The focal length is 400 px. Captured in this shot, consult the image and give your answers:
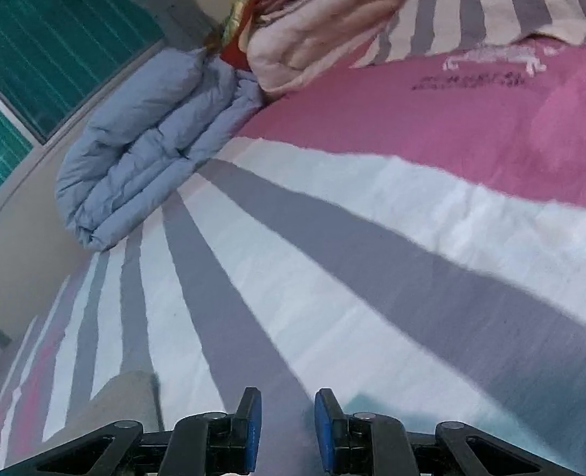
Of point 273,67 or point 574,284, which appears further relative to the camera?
point 273,67

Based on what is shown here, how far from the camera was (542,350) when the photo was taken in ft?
0.433

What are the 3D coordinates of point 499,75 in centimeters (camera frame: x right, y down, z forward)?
(20.5, -17.3, 34.7)

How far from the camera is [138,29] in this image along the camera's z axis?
159.7cm

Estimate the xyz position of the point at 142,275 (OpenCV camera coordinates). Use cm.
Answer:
(-21.0, 4.7, 53.3)

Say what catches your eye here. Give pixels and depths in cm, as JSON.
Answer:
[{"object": "tan pants", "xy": [127, 398], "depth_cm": 29.8}, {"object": "folded blue quilt", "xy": [149, 156], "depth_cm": 86.1}, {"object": "striped bedsheet", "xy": [343, 231], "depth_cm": 28.8}]

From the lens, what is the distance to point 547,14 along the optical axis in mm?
348

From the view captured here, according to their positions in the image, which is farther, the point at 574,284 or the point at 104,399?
the point at 104,399

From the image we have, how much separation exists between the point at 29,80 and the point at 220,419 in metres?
1.992

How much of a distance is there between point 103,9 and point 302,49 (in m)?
1.300

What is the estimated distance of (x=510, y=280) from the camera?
16.7 centimetres

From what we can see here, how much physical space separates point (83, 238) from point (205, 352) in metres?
0.732

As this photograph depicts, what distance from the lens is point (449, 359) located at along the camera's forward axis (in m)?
0.157

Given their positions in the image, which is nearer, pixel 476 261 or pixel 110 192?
pixel 476 261

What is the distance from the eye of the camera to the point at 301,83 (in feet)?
2.787

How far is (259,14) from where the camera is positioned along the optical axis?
81.1cm

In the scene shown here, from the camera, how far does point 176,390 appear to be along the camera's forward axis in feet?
0.885

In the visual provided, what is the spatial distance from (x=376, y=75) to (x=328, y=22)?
0.356 metres
